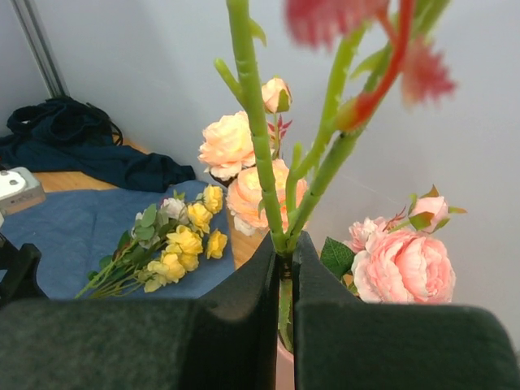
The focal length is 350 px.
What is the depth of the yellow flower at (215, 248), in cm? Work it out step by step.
Real size: about 5.1 cm
Endpoints: (213, 257), (220, 232)
Apparent size = sqrt((220 - 213)^2 + (257 - 232)^2) = 26 px
Depth = focal length * real size / apparent size = 350 * 5.1 / 26 = 68.7 cm
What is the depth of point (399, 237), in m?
0.266
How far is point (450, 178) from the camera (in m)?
0.506
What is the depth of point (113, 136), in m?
0.857
